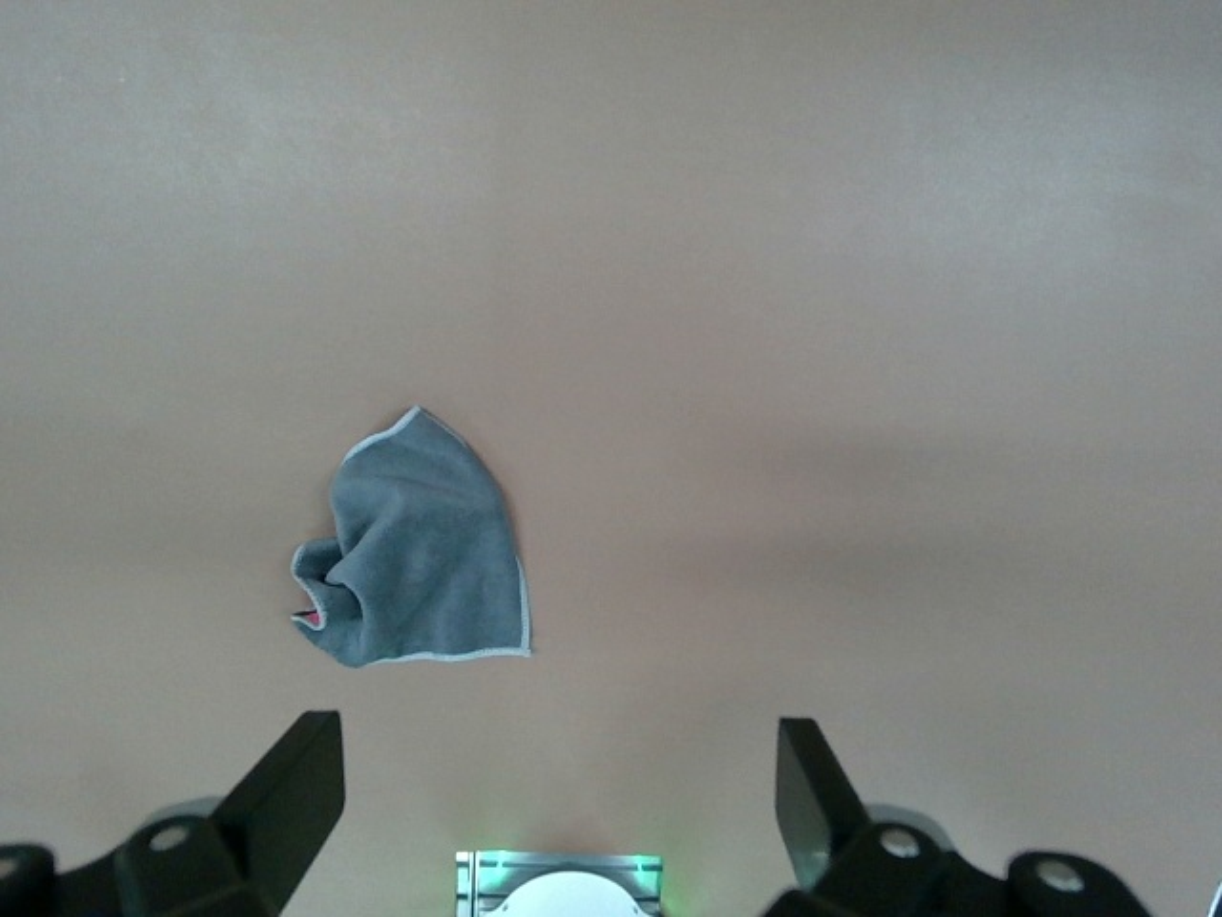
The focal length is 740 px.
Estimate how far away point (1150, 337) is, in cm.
59.0
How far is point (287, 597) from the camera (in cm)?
62.0
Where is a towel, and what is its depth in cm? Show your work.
Position in the image: (417, 577)
Edges: (309, 541), (511, 529)
Size in the image = √((511 - 309)² + (541 - 529)²) = 202 px
Physical size ≈ 16.6 cm
Depth = focal length × physical size / size in the image = 740 × 16.6 / 202 = 60.8 cm
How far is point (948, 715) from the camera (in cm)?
67.7
